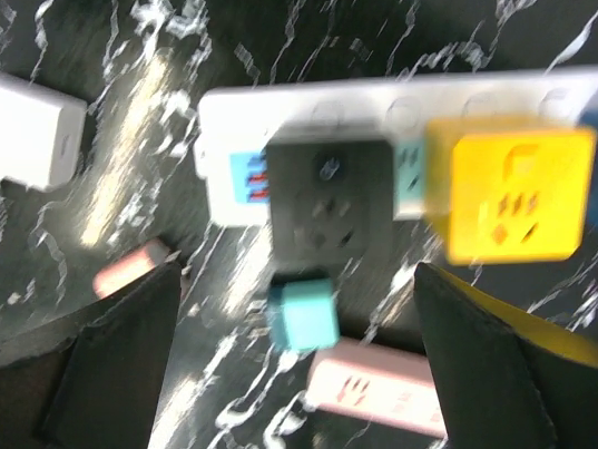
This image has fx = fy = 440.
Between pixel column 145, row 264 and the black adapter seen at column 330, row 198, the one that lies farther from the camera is pixel column 145, row 264.
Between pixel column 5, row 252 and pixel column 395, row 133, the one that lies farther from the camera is pixel column 5, row 252.
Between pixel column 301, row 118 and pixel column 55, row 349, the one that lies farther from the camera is pixel column 301, row 118.
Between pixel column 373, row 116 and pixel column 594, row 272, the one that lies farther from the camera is pixel column 594, row 272.
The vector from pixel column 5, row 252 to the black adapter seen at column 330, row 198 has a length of twenty-six centimetres.
